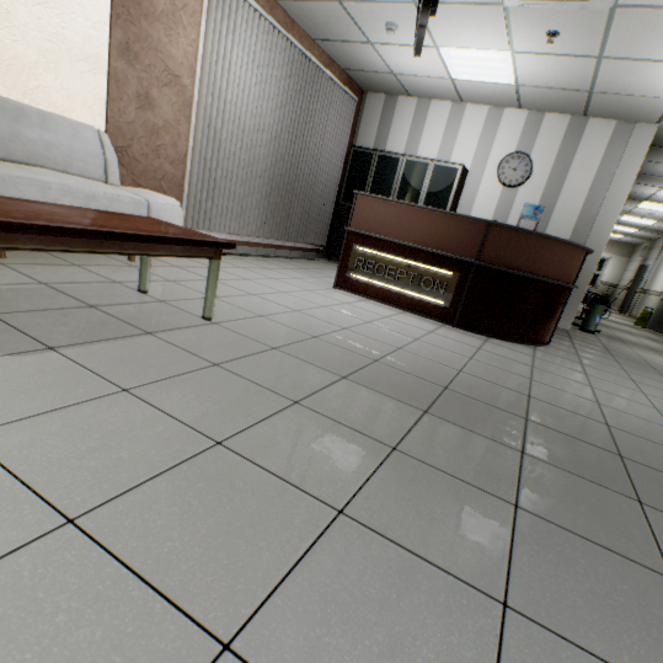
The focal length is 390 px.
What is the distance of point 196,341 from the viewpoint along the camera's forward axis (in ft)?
7.49

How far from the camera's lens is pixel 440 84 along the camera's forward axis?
21.9 feet

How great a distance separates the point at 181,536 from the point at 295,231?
268 inches

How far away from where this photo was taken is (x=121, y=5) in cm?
395

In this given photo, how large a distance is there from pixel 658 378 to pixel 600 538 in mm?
4316

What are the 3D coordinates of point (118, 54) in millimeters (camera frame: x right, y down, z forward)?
(-2044, -2651, 4049)

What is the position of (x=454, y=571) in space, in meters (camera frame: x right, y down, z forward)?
(0.34, 0.67, 1.05)

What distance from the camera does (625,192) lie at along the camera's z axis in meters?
6.25

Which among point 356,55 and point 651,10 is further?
point 356,55

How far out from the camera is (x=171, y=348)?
82.8 inches

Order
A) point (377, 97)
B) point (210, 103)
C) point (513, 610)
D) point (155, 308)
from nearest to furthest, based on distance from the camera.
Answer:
point (513, 610) → point (155, 308) → point (210, 103) → point (377, 97)

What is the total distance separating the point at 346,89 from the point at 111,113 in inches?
179

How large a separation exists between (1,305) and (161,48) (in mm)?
3632

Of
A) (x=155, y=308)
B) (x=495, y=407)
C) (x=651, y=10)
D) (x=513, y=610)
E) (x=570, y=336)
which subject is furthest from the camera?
(x=570, y=336)

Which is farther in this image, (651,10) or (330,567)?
(651,10)

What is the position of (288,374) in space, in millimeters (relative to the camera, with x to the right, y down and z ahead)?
(-229, 239, 2121)

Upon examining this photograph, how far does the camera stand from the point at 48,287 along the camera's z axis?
103 inches

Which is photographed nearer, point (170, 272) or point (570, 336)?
point (170, 272)

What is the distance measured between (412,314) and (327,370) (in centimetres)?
267

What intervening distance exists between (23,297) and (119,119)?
2.74 metres

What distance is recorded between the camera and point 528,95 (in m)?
6.20

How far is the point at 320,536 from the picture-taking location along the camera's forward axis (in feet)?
3.51

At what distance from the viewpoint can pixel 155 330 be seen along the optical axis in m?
2.31
